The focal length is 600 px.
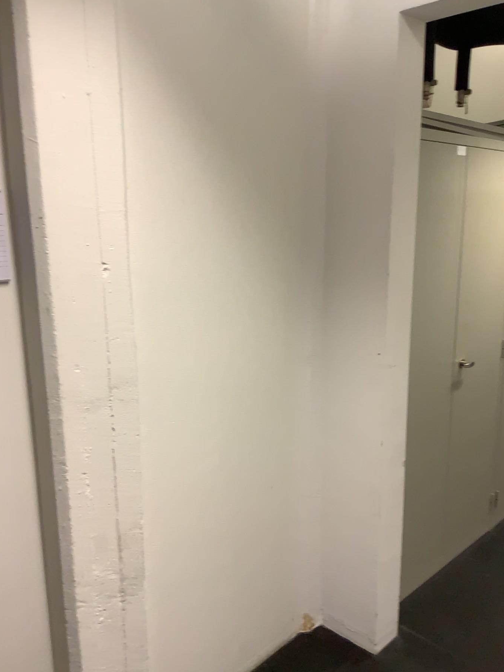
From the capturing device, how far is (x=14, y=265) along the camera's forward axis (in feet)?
4.66

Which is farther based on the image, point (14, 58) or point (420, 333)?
point (420, 333)

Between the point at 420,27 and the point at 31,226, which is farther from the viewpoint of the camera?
the point at 420,27

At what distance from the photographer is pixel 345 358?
2099 mm

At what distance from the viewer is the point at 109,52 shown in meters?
1.44

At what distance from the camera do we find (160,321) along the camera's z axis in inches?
65.8

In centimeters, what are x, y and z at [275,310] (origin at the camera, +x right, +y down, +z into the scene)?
(8, -9, 202)

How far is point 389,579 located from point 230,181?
5.08 feet

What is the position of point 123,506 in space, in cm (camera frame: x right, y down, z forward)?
(-35, 47, 164)

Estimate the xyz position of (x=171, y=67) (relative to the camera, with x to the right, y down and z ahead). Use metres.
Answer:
(-0.21, -0.71, 1.57)

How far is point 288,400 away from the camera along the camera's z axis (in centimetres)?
214

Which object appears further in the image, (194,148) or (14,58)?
(194,148)

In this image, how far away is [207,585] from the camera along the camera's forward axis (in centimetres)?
197

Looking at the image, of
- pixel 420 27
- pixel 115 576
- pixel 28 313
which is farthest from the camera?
pixel 420 27

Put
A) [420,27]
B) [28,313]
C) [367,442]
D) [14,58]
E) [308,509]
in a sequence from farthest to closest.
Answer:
1. [308,509]
2. [367,442]
3. [420,27]
4. [28,313]
5. [14,58]

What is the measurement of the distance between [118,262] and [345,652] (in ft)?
5.54

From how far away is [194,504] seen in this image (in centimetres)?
187

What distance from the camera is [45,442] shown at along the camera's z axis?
4.88 ft

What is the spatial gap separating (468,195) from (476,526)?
5.45ft

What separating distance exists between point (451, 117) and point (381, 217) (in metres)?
0.79

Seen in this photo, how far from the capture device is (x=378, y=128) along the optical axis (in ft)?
6.18

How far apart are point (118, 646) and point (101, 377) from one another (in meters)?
0.80

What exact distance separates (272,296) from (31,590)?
1.13m
